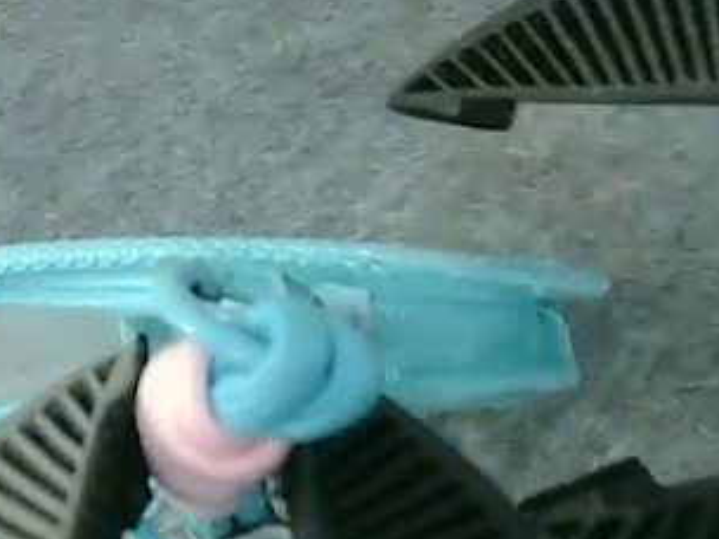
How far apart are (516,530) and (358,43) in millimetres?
303

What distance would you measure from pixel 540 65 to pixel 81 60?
0.291m

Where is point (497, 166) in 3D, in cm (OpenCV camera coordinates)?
(4.3, -3.2, 33.6)

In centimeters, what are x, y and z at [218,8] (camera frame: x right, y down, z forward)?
(-5.4, -10.1, 40.5)

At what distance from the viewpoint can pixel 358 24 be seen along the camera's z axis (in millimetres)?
381

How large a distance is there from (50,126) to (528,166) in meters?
0.182

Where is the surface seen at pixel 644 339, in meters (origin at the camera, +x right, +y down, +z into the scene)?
(0.076, 0.018, 0.297)

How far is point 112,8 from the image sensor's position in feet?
1.381

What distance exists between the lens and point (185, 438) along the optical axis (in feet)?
0.347

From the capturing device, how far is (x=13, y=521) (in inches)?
3.62

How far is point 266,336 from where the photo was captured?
0.104 meters

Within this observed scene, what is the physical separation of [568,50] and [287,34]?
246 mm

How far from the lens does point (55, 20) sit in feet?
1.399

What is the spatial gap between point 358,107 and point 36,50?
0.484 feet

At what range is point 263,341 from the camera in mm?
104

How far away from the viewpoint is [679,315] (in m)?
0.298

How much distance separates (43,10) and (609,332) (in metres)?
0.271

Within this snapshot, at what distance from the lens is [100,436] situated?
10.6 cm
